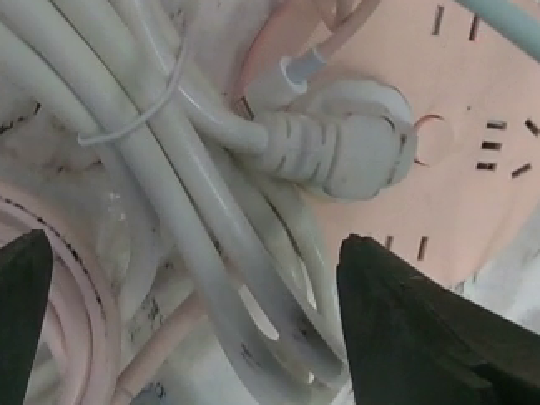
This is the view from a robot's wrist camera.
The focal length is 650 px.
If this photo were flipped horizontally, left to right, would the grey-white plug at (346, 146) be on the right or left side of the round pink socket at (471, 155)? -> right
If the grey-white plug at (346, 146) slid steadily rightward across the picture while the round pink socket at (471, 155) stayed put, would their side-to-side gap shrink at first? -> yes
